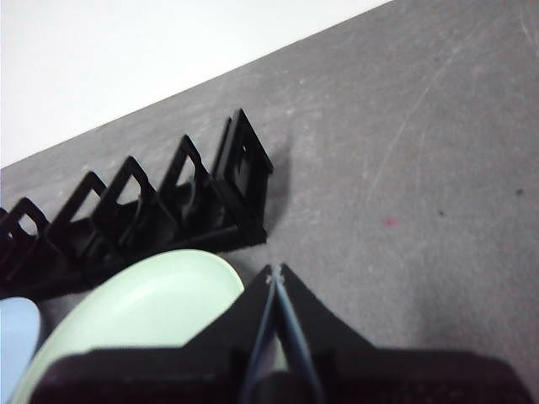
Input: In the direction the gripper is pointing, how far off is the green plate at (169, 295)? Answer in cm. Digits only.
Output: 16.3
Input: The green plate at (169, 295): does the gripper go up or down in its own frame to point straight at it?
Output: down
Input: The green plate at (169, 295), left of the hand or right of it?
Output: left
